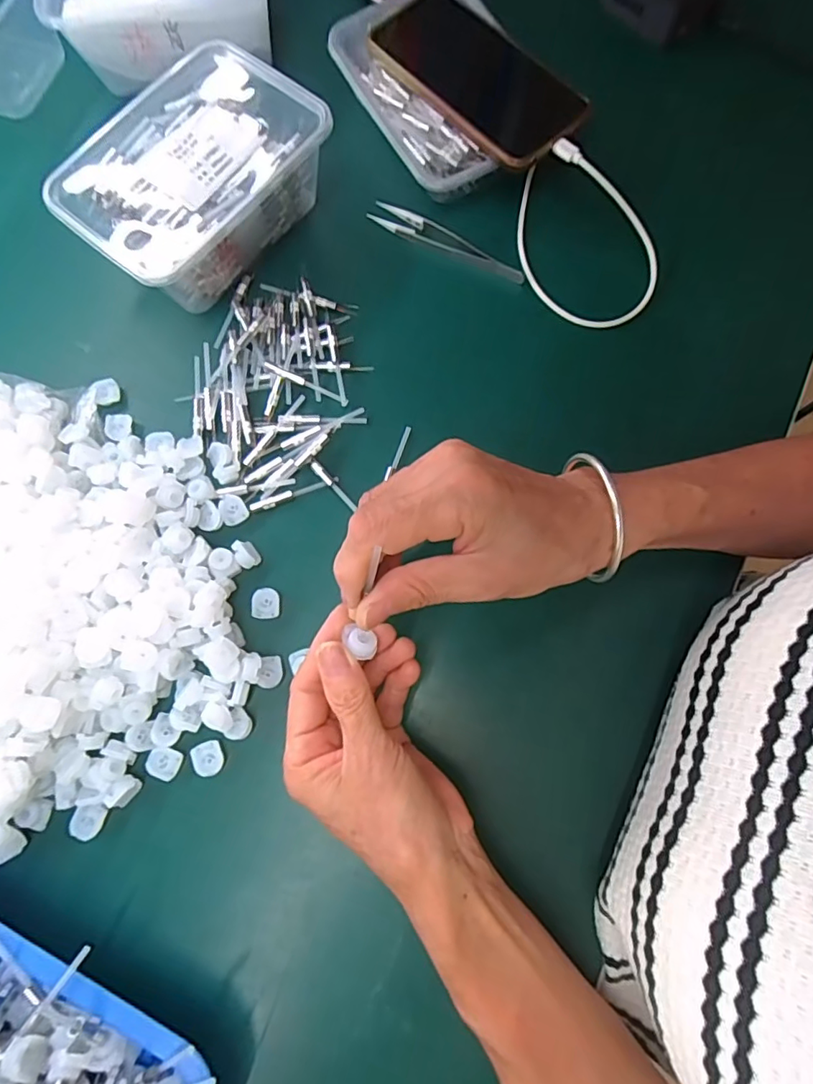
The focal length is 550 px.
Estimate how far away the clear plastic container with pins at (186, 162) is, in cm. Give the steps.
Edge pixels: (111, 262), (295, 81)
True size parallel to the image plane: about 17.9 cm
Size in pixels = sqrt((295 - 111)^2 + (262 - 81)^2) = 258 px
Distance from the camera = focal length * true size / size in pixels = 550 * 17.9 / 258 = 38.2 cm
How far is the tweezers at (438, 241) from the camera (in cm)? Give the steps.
Edge pixels: (368, 212), (524, 279)
True size parallel to the image plane: about 12.4 cm
Size in pixels = sqrt((524 - 368)^2 + (279 - 212)^2) = 170 px
Distance from the camera = focal length * true size / size in pixels = 550 * 12.4 / 170 = 40.1 cm
